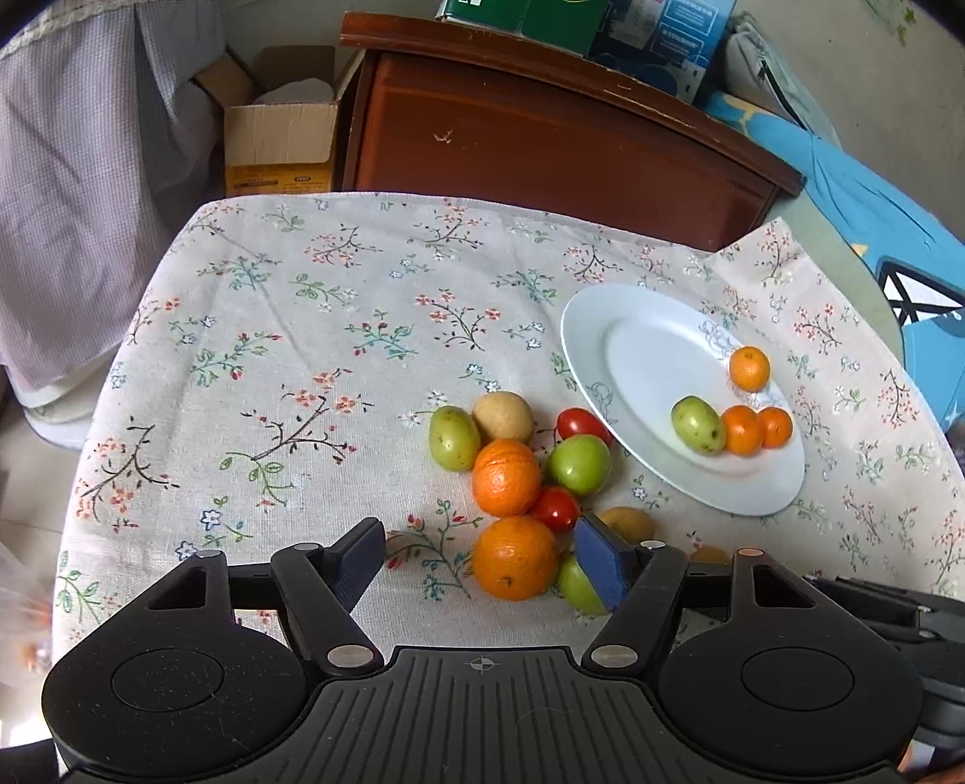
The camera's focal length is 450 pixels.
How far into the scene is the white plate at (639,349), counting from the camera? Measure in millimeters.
About 299 mm from the camera.
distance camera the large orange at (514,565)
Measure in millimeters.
Roughly 153 mm.
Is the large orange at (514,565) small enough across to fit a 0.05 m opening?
yes
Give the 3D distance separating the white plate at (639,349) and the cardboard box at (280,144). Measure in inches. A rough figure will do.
Roughly 16 in in a straight line.
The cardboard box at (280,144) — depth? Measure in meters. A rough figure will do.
Around 0.37 m.
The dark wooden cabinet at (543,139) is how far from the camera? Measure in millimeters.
The depth is 325 mm.
